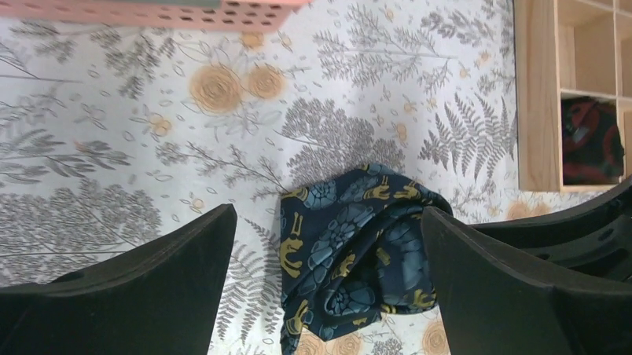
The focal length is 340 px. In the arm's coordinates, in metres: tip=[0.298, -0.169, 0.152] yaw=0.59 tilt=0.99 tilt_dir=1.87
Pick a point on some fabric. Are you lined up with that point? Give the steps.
Fabric: pixel (593, 152)
Where the gripper would land if it went straight down: (261, 201)
Error right in the picture ≈ 0.348 m
Error up in the picture ≈ 0.051 m
Picture right, in the arm's axes = (cos(yaw), sin(yaw)) = (cos(0.59), sin(0.59)) = (0.831, 0.556)
Picture up, in the arm's axes = (-sin(yaw), cos(yaw)) = (-0.556, 0.831)
Move = error right × picture right + error up × picture up = 0.348 × (0.831, 0.556) + 0.051 × (-0.556, 0.831) = (0.261, 0.236) m
New position = tip + move = (0.298, -0.169) + (0.261, 0.236) = (0.559, 0.067) m
Length of the move = √(0.261² + 0.236²) = 0.352 m
Lined up (within 0.02 m)? 0.352 ≥ 0.02, so no
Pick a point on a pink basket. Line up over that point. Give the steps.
Pink basket: pixel (251, 11)
Where the gripper would land if it went straight down: (261, 201)
Error right in the picture ≈ -0.019 m
Error up in the picture ≈ 0.138 m
Picture right, in the arm's axes = (cos(yaw), sin(yaw)) = (cos(0.59), sin(0.59)) = (0.831, 0.556)
Picture up, in the arm's axes = (-sin(yaw), cos(yaw)) = (-0.556, 0.831)
Move = error right × picture right + error up × picture up = -0.019 × (0.831, 0.556) + 0.138 × (-0.556, 0.831) = (-0.093, 0.104) m
New position = tip + move = (0.298, -0.169) + (-0.093, 0.104) = (0.205, -0.065) m
Length of the move = √((-0.093)² + 0.104²) = 0.140 m
Lined up before the move (within 0.02 m)? 0.140 ≥ 0.02, so no
